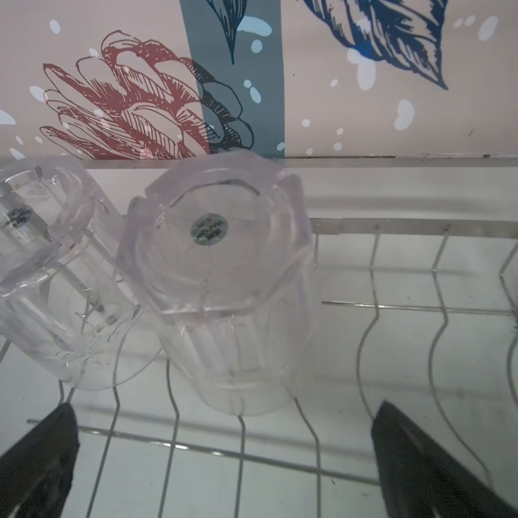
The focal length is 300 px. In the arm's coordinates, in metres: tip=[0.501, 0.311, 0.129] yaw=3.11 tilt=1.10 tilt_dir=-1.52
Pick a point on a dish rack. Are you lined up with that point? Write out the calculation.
Dish rack: pixel (482, 379)
Spot straight below the gripper: (251, 446)
Offset right in the image ≈ 0.145 m
Offset up in the image ≈ 0.031 m
Image right, in the arm's axes = (cos(yaw), sin(yaw)) = (cos(3.11), sin(3.11)) = (-1.000, 0.032)
Image up, in the arm's axes = (-sin(yaw), cos(yaw)) = (-0.032, -1.000)
Move = offset right × image right + offset up × image up = 0.145 × (-1.000, 0.032) + 0.031 × (-0.032, -1.000) = (-0.146, -0.026) m
Goal = tip + move = (0.501, 0.311) + (-0.146, -0.026) = (0.355, 0.285) m
Length of the move = √((-0.146)² + (-0.026)²) = 0.148 m
Lined up (within 0.02 m)? 0.148 ≥ 0.02, so no
